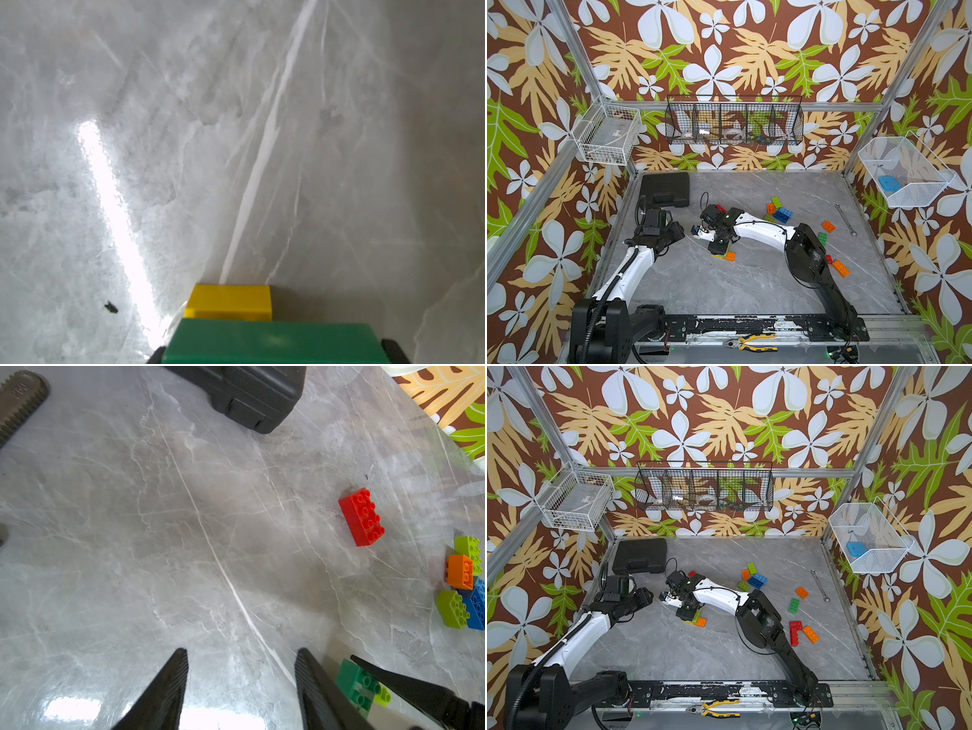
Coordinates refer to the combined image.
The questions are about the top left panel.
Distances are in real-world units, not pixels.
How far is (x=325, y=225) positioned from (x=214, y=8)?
88 millimetres

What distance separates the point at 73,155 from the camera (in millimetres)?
119

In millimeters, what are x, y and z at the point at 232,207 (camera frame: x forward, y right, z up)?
(119, -4, -10)

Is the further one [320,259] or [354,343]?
[320,259]

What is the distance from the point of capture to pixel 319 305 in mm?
122

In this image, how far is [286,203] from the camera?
0.12 m

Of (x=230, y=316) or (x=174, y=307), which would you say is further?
(x=174, y=307)

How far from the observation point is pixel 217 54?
11.2cm

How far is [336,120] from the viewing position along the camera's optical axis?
0.372 ft

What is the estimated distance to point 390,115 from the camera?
11.2 cm

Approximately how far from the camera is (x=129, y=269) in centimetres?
12.3

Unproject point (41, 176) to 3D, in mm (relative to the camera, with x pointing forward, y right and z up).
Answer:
(120, -80, 2)

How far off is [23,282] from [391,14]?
177mm

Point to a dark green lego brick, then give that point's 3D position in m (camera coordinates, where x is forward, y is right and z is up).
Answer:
[274, 340], at (0.082, 0.009, -0.043)

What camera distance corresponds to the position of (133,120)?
0.12 metres

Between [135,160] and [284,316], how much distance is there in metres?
0.09

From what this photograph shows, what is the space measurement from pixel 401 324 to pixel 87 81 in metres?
0.16

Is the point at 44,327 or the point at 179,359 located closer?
the point at 179,359
